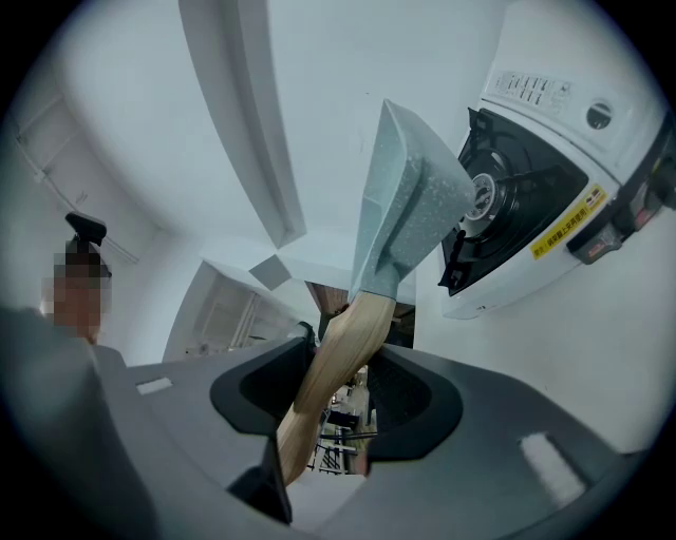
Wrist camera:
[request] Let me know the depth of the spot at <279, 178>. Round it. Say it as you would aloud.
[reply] Sixty-six centimetres.
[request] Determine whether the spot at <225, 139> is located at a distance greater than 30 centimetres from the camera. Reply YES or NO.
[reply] YES.
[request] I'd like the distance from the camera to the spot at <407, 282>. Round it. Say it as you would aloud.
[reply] Eighty-seven centimetres.
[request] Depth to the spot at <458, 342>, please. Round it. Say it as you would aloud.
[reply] Twenty-four centimetres.
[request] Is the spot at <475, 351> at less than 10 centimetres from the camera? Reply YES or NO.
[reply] NO.
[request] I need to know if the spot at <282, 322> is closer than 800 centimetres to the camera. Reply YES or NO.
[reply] YES.
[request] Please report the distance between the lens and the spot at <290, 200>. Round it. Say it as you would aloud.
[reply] Seventy-seven centimetres.
